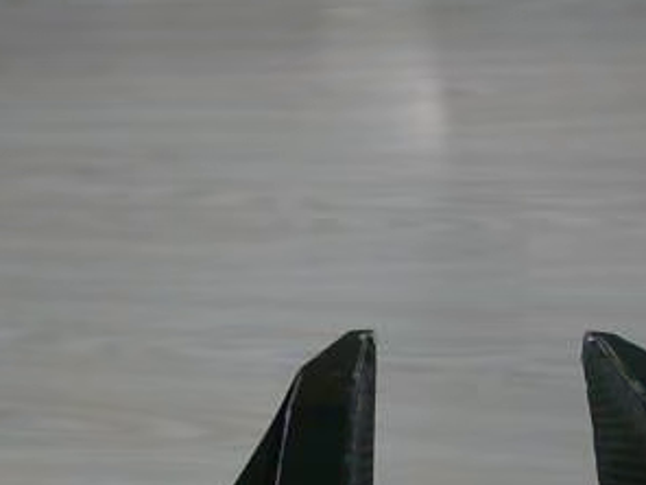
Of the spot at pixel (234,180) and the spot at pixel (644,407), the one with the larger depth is the spot at pixel (234,180).
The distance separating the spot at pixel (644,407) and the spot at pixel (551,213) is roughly 796 millimetres.
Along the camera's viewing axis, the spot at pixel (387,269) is 852 millimetres out.
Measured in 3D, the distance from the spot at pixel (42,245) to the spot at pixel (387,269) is 354 millimetres.
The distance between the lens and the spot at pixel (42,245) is 938 millimetres.
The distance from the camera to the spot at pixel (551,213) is 857 millimetres.
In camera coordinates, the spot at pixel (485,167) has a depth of 900 millimetres.
